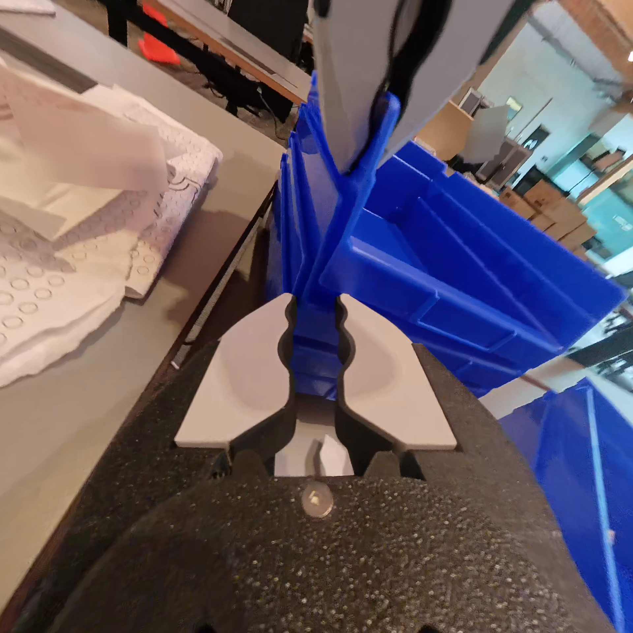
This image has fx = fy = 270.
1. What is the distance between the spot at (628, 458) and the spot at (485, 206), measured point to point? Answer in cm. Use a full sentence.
The real-world distance between the spot at (628, 458) and the spot at (485, 206) is approximately 30.2 centimeters.
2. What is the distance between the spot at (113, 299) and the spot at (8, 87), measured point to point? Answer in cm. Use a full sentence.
The real-world distance between the spot at (113, 299) and the spot at (8, 87) is approximately 12.3 centimeters.
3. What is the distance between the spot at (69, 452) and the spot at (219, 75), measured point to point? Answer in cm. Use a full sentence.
The real-world distance between the spot at (69, 452) and the spot at (219, 75) is approximately 177.8 centimeters.
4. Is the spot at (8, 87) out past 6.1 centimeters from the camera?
yes
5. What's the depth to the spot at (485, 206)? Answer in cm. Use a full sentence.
Measured from the camera, the spot at (485, 206) is 28.9 centimeters away.
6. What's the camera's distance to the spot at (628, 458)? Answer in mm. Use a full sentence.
The spot at (628, 458) appears at a camera distance of 275 millimeters.
